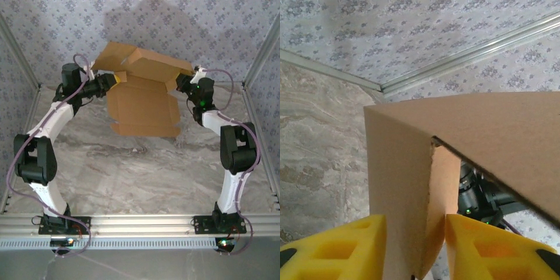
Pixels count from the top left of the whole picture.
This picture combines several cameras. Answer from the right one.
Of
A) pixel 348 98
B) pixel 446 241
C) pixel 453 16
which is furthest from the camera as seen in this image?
pixel 348 98

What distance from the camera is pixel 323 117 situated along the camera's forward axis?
48.3cm

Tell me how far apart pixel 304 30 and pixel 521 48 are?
24.27 inches

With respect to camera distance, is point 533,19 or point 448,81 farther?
point 448,81

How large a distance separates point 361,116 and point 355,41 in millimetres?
199

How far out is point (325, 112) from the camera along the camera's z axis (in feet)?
1.623

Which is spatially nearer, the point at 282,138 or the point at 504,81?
the point at 282,138

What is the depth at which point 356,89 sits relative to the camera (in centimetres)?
64.1

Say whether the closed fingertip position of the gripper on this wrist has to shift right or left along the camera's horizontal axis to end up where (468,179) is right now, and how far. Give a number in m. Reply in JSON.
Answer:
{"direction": "right", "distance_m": 0.079}

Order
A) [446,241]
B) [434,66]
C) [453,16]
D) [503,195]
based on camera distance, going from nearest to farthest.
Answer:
[446,241]
[503,195]
[453,16]
[434,66]

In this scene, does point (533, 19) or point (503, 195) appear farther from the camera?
point (533, 19)

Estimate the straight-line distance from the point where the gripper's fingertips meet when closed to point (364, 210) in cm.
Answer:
47.0

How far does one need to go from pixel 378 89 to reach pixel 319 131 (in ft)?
1.311

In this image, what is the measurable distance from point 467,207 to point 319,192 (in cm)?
26.8

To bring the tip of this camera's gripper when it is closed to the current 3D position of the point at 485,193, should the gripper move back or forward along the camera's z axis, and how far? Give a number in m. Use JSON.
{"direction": "forward", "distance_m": 0.287}

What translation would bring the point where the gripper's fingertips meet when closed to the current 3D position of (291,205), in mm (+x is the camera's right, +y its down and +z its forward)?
(-204, 69, 265)

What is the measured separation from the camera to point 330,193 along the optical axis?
0.442 metres

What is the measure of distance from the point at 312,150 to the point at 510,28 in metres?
0.641

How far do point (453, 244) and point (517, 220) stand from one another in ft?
2.492

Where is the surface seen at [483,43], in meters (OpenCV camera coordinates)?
(0.198, -0.303, 0.722)

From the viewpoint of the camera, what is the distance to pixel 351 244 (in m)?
0.070

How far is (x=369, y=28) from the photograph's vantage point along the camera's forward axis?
472mm

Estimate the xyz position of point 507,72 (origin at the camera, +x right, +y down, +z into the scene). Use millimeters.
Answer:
(277, -214, 735)

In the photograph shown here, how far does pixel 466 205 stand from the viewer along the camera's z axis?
384 mm

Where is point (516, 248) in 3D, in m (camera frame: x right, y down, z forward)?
(0.027, 0.031, 0.065)

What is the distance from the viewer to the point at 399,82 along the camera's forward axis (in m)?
0.828

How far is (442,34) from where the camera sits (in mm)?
590
